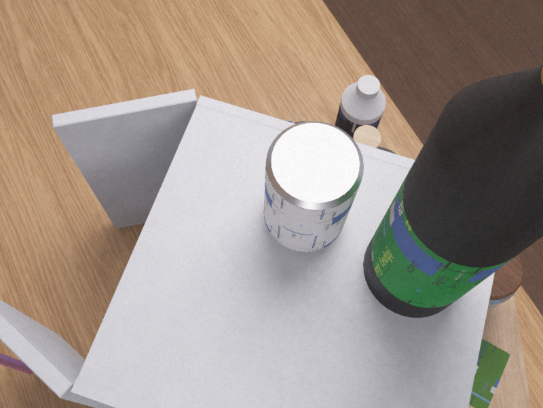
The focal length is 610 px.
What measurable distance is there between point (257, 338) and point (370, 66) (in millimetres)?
1567

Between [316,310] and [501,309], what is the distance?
16.18 inches

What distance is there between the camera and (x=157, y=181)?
743 mm

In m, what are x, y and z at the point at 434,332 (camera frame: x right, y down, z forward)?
(0.139, 0.110, 0.519)

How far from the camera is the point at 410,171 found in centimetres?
38.4

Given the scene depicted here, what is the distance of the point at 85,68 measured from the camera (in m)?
0.952

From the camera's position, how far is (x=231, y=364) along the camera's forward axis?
50.4 cm

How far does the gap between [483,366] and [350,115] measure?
37.5cm

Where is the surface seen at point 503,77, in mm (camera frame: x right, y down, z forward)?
(117, -64, 307)

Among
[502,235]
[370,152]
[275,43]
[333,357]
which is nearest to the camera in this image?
[502,235]

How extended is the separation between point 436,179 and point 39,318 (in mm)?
640

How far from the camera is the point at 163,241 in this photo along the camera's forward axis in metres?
0.543

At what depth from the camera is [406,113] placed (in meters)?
1.880

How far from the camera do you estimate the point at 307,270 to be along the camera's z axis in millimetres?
536

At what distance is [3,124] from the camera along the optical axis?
91.1 centimetres

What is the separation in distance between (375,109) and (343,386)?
43.2 centimetres

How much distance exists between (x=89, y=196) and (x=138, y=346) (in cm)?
41.4

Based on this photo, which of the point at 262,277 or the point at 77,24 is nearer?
the point at 262,277

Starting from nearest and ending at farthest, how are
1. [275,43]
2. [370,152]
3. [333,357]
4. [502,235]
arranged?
[502,235]
[333,357]
[370,152]
[275,43]

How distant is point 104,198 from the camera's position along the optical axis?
75.2cm

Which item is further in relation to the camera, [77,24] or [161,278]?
[77,24]

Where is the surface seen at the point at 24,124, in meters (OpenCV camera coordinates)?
(-0.371, -0.120, 0.912)
